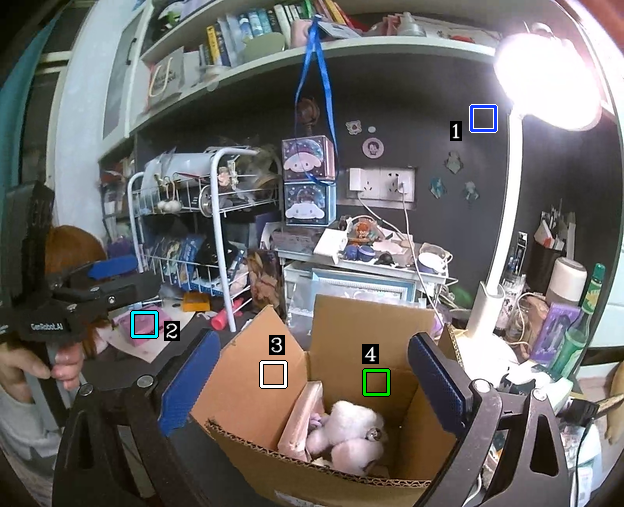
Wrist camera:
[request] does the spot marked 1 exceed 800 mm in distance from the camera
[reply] No
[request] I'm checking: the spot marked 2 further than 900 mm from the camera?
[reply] No
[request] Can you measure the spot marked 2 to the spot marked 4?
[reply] 473 mm
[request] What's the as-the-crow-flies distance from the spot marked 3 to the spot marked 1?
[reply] 625 mm
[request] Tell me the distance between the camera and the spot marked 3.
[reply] 221 mm
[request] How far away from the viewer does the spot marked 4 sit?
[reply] 240 mm
